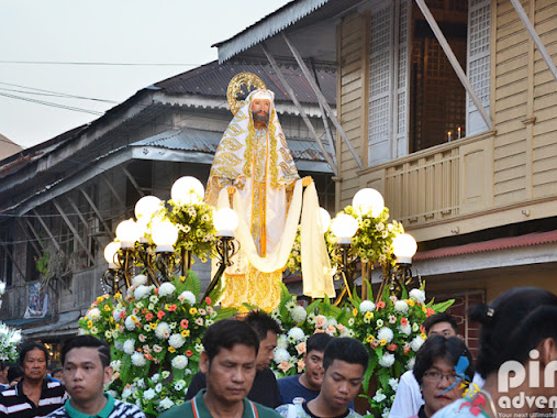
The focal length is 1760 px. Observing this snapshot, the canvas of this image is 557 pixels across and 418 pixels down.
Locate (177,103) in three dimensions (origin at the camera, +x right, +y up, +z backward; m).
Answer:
(-2.11, 2.19, -36.78)

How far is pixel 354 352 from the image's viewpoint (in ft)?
29.6

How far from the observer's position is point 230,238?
62.7ft

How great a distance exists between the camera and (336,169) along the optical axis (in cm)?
2920

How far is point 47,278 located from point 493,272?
25507 mm

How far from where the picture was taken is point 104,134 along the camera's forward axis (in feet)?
131

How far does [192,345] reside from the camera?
617 inches

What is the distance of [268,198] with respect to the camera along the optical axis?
21.2 metres

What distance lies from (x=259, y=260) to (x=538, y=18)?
15.2 ft

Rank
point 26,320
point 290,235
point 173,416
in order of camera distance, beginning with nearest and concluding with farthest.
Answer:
point 173,416 < point 290,235 < point 26,320

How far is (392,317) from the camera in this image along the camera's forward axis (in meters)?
14.9

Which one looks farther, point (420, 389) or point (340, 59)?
point (340, 59)

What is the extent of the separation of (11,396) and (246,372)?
562 cm

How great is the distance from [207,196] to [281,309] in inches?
212

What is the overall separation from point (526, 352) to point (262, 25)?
2297cm

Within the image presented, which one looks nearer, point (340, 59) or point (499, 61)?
point (499, 61)

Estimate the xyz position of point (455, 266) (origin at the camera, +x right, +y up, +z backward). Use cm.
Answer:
(220, -72, -2191)

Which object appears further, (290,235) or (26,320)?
(26,320)

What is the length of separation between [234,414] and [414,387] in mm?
3248

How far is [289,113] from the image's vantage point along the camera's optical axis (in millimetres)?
37906

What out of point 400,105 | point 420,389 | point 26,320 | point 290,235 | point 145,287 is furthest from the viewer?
point 26,320

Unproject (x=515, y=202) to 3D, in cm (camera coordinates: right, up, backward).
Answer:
(288, 7, -2135)

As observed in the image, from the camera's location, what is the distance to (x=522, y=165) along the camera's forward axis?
21.4 meters
